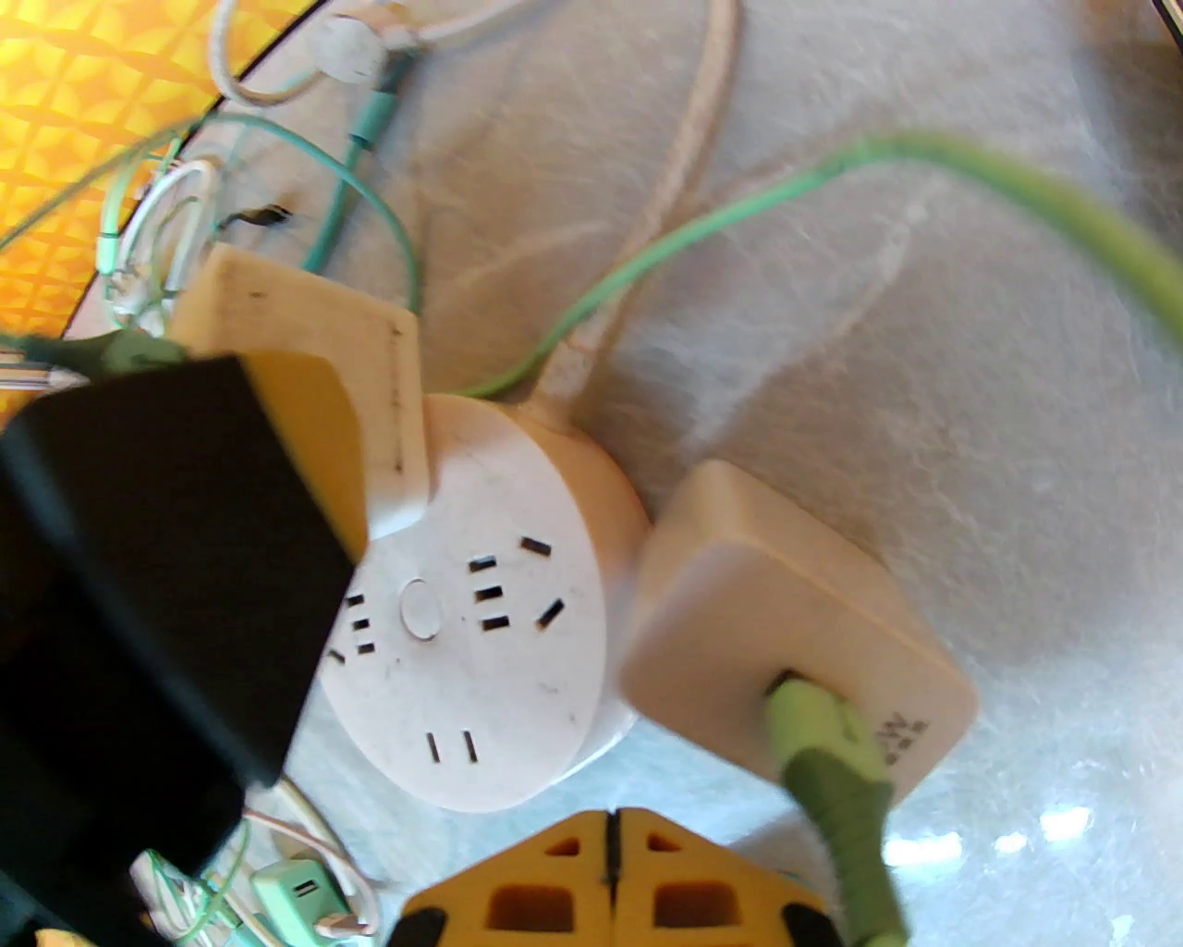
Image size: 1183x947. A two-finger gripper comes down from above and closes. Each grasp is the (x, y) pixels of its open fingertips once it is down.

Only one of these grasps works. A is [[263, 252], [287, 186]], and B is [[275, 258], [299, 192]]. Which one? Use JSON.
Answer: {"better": "A", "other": "slips"}

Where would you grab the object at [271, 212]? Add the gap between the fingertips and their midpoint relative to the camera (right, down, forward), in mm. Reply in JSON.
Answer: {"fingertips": [[254, 250], [275, 189]], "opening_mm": 30, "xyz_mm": [-149, -129, 221]}

